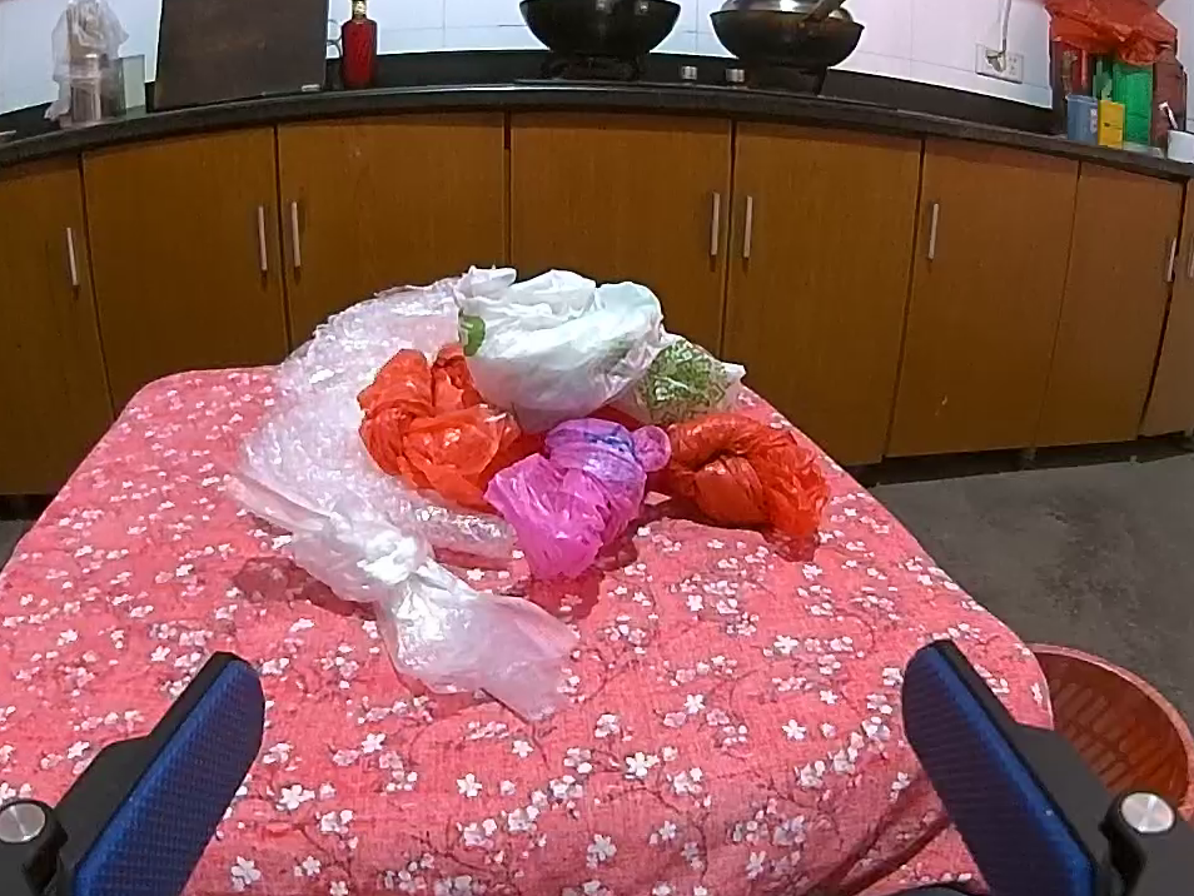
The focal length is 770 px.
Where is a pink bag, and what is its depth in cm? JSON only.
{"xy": [576, 497], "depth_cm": 36.2}
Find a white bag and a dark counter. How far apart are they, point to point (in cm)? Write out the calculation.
White bag: pixel (563, 347), depth ≈ 40.3 cm
Dark counter: pixel (463, 96), depth ≈ 111.8 cm
Gap across the image ≈ 51.4 cm
Depth gap = 111.8 − 40.3 = 71.5 cm
Total distance = √(gap across the image² + depth gap²) = √(51.4² + 71.5²) = 88.1 cm
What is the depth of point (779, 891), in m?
0.262
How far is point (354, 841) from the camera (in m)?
0.236
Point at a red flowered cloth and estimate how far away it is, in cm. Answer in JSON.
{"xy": [588, 810], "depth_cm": 25.9}
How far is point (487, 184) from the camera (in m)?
1.188
